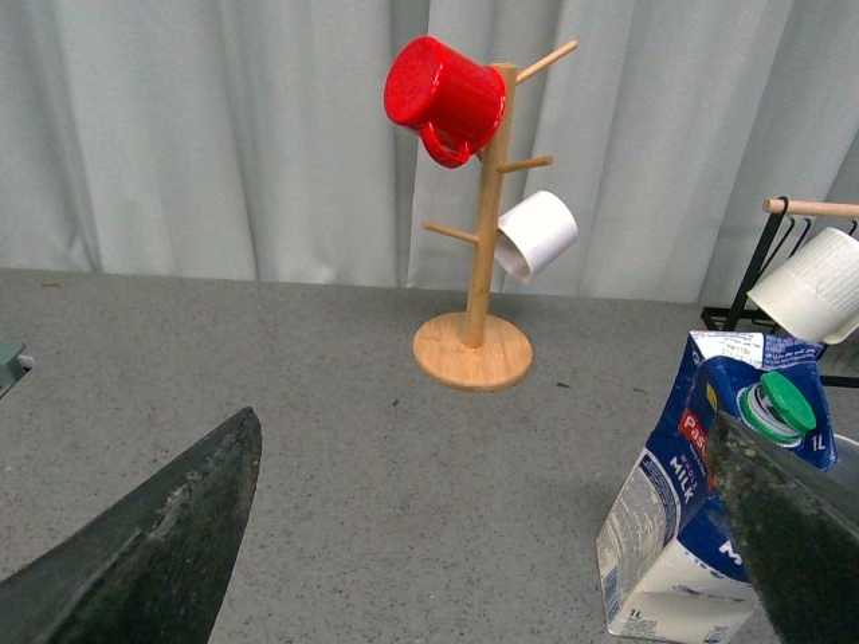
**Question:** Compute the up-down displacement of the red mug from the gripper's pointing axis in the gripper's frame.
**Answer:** 0.021 meters up

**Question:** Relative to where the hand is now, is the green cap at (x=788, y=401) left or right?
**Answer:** right

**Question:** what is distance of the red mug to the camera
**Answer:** 0.381 meters

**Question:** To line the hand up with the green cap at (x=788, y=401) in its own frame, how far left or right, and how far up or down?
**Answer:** 0.154 meters right and 0.082 meters down

